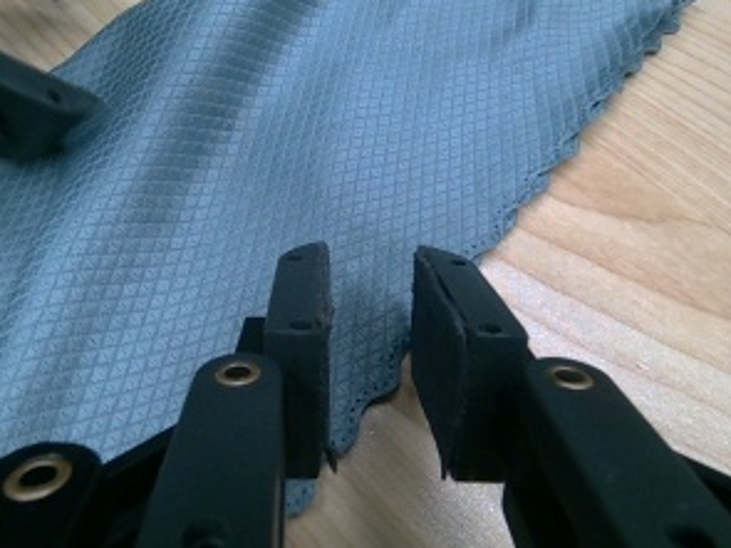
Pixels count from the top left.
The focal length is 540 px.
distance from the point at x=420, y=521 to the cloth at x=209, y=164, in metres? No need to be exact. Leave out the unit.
0.09
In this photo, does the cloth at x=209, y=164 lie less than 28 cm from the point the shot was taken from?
Yep.
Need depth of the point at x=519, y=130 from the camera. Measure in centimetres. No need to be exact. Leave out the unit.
14
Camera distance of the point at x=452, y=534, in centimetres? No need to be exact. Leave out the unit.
10
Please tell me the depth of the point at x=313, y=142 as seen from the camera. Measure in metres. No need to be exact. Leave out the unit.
0.14
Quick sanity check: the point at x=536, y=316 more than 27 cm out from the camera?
Nope.
